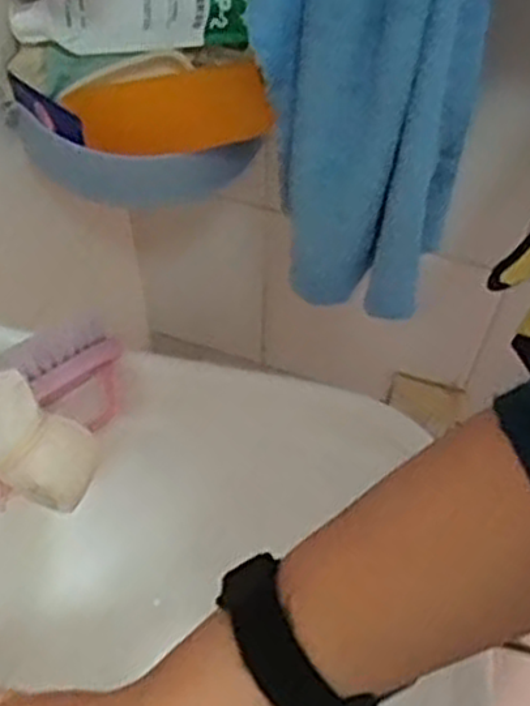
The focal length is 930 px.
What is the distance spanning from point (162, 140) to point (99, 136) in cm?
4.3

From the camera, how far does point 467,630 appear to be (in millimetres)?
329

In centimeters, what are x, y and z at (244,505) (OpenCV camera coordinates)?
(-1.5, 11.2, 69.4)

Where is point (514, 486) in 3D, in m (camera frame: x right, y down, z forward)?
(0.084, 0.044, 0.316)

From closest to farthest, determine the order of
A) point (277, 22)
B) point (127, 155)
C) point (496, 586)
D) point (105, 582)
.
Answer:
point (496, 586), point (277, 22), point (127, 155), point (105, 582)

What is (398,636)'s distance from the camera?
0.331 m

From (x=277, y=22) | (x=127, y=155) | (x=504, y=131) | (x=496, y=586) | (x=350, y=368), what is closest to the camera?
(x=496, y=586)

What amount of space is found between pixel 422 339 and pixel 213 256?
0.261 metres

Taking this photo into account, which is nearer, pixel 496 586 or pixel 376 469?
pixel 496 586

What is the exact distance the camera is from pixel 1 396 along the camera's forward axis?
13.64 inches

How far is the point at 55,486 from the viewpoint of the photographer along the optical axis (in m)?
0.360

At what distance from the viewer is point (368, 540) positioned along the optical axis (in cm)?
33.9

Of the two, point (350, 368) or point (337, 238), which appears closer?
point (337, 238)

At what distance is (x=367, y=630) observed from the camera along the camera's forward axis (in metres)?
0.333

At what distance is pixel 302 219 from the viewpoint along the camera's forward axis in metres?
0.656

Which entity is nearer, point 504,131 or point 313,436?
point 313,436

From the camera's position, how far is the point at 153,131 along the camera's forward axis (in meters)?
0.635

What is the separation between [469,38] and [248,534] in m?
0.388

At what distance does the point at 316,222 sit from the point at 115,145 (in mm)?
149

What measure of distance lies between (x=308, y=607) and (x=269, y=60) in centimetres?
33.8

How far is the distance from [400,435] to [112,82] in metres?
0.313

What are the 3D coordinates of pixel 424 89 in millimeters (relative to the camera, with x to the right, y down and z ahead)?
(92, -153, 529)

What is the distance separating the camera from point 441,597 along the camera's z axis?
32.6cm
